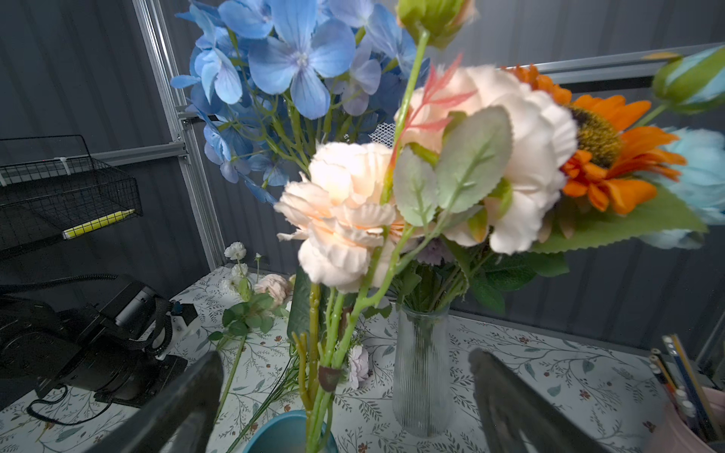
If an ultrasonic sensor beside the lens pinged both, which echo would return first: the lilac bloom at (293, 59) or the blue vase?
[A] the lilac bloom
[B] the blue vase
[A] the lilac bloom
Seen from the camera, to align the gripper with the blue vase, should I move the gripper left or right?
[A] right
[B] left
[B] left
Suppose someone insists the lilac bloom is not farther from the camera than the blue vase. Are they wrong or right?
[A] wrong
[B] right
[B] right
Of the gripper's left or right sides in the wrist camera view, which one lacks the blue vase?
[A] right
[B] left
[A] right
